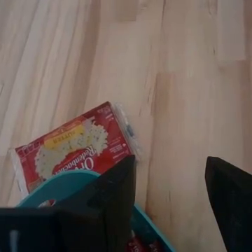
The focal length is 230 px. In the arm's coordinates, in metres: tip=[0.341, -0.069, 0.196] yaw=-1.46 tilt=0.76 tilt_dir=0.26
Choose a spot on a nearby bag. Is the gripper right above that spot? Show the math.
Nearby bag: pixel (73, 150)
Spot straight below the gripper: (184, 203)
Offset right in the picture ≈ -0.149 m
Offset up in the picture ≈ 0.070 m
Picture right, in the arm's axes = (cos(yaw), sin(yaw)) = (cos(-1.46), sin(-1.46)) = (0.111, -0.994)
Picture up, in the arm's axes = (-sin(yaw), cos(yaw)) = (0.994, 0.111)
Move = offset right · picture right + offset up · picture up = -0.149 · (0.111, -0.994) + 0.070 · (0.994, 0.111) = (0.053, 0.156) m
New position = tip + move = (0.341, -0.069) + (0.053, 0.156) = (0.394, 0.087) m
Distance to move = √(0.053² + 0.156²) = 0.165 m
Lined up (within 0.02 m)? 0.165 ≥ 0.02, so no
